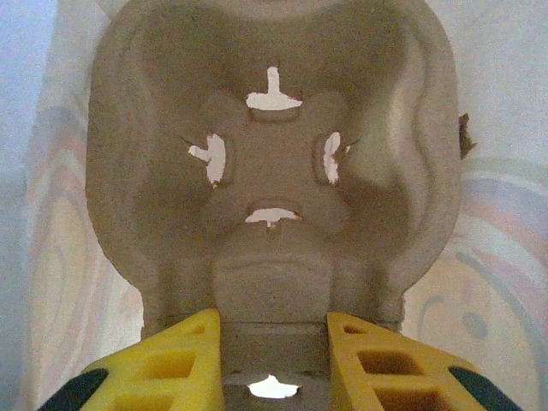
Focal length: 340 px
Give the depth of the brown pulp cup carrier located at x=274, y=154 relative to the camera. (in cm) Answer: 13.2cm
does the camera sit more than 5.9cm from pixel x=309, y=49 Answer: Yes
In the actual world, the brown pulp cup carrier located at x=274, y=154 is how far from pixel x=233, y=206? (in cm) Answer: 2.6cm
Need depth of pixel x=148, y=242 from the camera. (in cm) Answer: 9.7cm
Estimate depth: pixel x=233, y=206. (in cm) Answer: 13.0cm
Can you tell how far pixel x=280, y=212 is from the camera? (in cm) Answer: 13.1cm
